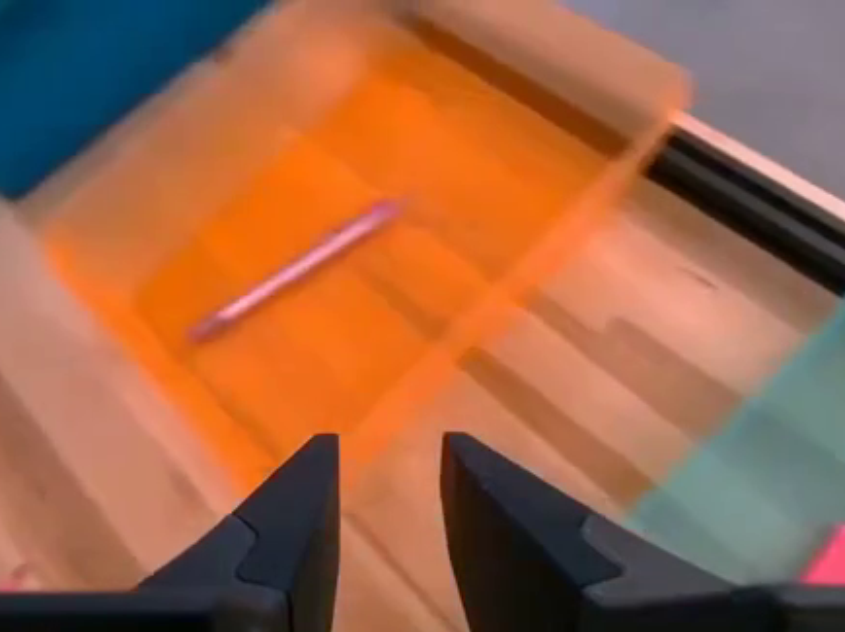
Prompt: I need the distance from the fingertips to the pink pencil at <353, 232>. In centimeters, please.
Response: 24.8 centimeters

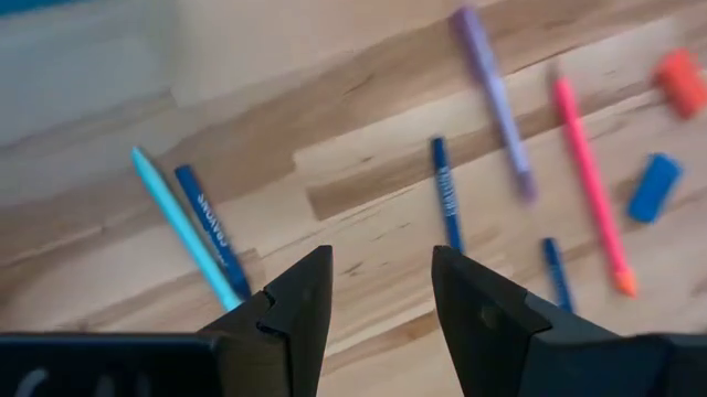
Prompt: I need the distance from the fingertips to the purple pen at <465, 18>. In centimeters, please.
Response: 17.9 centimeters

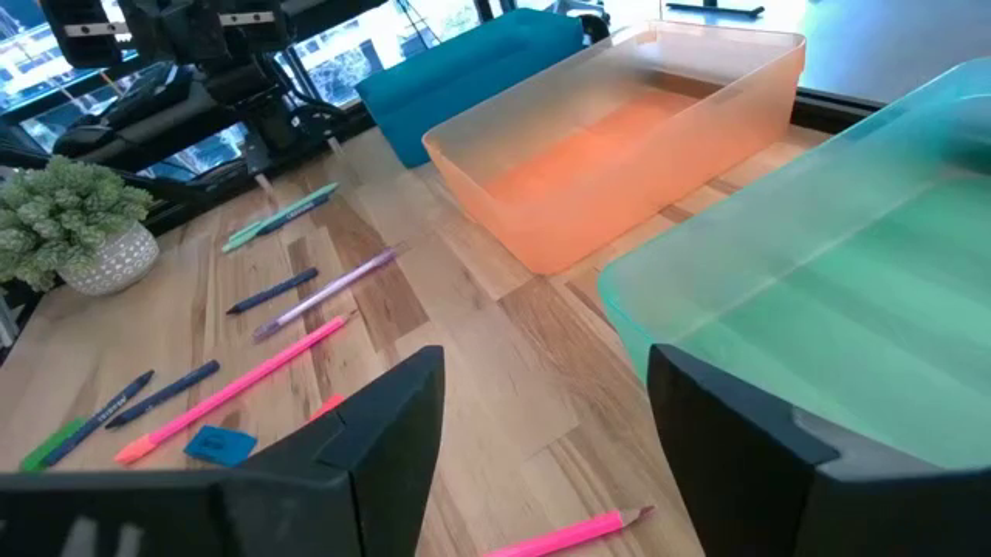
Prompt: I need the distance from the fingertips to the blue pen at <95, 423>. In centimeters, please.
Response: 43.9 centimeters

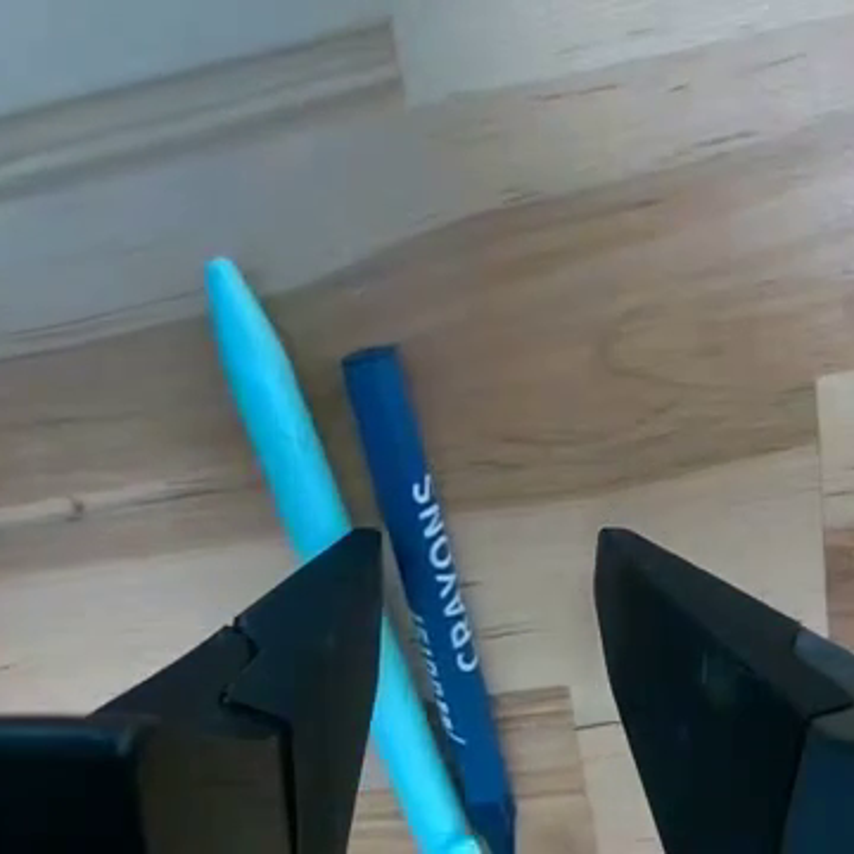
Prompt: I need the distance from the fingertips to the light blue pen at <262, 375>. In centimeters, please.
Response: 4.4 centimeters

